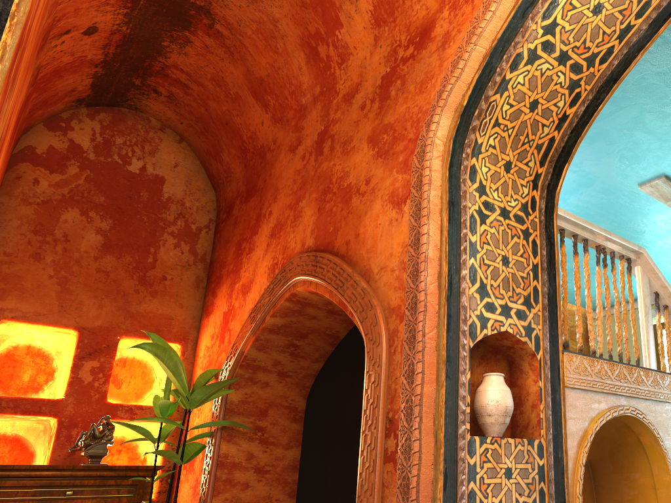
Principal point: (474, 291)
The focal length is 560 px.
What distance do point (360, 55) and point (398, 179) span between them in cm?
150

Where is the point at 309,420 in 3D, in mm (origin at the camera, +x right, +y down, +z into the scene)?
(-1620, 1317, 5712)

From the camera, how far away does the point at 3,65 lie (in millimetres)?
2039

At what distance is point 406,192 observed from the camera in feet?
12.2

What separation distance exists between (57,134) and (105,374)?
263cm

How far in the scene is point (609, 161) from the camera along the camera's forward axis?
20.3ft

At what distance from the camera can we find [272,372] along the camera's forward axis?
5512mm

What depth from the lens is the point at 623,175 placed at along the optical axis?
6483 mm

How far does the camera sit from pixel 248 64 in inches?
219

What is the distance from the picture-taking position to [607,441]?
481 centimetres

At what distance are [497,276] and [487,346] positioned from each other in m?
0.50

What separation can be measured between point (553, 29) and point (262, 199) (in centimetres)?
359

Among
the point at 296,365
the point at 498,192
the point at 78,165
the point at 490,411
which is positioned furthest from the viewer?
the point at 78,165

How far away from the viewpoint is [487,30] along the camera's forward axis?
3348mm

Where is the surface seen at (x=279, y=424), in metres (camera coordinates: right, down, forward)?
(-1.90, 1.34, 5.62)

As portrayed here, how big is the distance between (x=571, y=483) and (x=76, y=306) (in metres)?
5.28

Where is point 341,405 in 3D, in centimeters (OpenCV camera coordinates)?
(-121, 109, 532)

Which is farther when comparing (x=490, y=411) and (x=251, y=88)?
(x=251, y=88)

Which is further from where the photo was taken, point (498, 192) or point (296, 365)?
point (296, 365)

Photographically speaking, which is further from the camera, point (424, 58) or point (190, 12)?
point (190, 12)

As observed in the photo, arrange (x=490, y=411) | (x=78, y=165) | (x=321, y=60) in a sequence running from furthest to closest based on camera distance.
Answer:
(x=78, y=165) > (x=321, y=60) > (x=490, y=411)

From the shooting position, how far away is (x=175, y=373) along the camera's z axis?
4947mm

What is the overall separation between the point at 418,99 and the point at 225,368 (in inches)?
129
